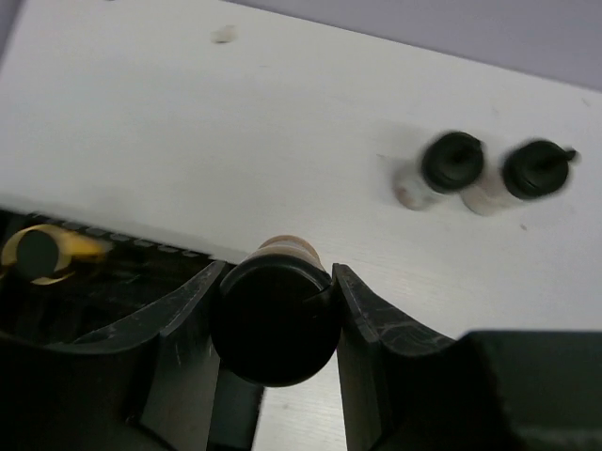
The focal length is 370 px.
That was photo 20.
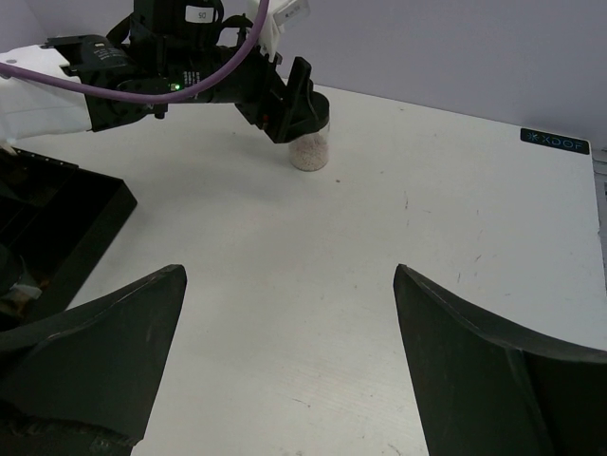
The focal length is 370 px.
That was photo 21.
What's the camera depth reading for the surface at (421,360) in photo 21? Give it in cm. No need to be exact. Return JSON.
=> {"value_cm": 12}
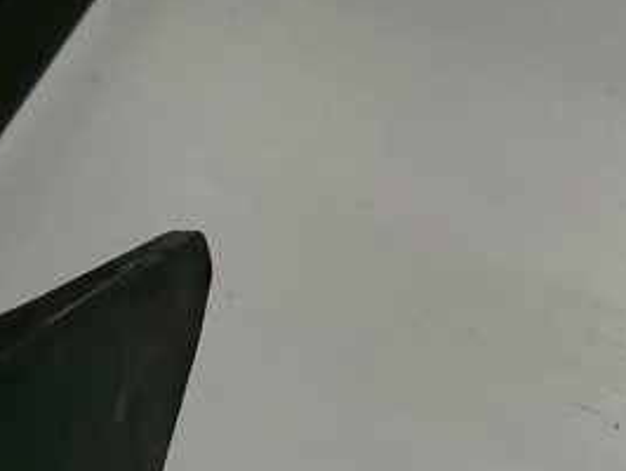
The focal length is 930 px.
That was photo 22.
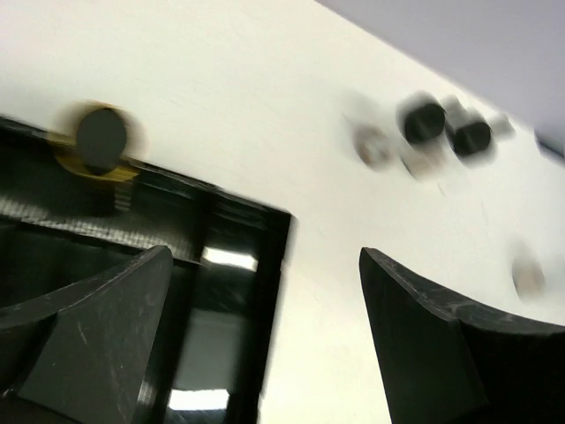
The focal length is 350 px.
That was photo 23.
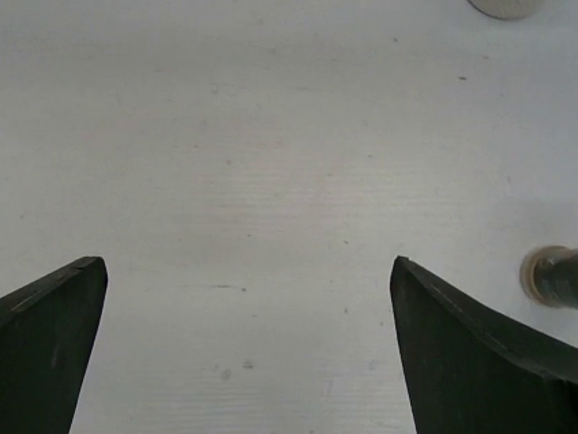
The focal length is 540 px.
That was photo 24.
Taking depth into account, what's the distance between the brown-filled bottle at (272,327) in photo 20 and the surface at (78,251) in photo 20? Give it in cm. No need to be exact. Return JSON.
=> {"value_cm": 24}
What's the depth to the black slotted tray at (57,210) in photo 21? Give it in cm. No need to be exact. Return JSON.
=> {"value_cm": 53}
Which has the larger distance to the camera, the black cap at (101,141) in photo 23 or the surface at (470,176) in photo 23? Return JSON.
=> {"value": "surface at (470,176) in photo 23"}
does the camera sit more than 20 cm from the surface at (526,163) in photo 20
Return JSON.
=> {"value": true}
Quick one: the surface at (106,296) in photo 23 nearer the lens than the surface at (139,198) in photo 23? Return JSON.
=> {"value": true}
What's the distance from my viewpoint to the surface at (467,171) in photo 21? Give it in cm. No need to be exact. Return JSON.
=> {"value_cm": 60}
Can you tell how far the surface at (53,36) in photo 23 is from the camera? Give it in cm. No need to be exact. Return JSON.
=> {"value_cm": 36}
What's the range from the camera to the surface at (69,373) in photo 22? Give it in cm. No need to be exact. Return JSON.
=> {"value_cm": 11}
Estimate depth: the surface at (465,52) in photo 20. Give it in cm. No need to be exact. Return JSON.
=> {"value_cm": 50}
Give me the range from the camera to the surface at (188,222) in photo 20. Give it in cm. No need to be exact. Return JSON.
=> {"value_cm": 46}
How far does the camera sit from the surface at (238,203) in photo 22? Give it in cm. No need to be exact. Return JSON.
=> {"value_cm": 46}
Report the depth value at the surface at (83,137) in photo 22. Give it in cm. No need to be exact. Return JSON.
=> {"value_cm": 50}
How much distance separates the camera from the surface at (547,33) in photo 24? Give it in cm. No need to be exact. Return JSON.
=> {"value_cm": 36}
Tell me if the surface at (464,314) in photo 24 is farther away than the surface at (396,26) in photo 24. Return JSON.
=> {"value": false}
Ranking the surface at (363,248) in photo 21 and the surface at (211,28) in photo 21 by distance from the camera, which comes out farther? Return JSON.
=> {"value": "surface at (363,248) in photo 21"}
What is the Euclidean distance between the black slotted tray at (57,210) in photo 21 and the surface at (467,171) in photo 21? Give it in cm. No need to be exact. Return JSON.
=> {"value_cm": 63}
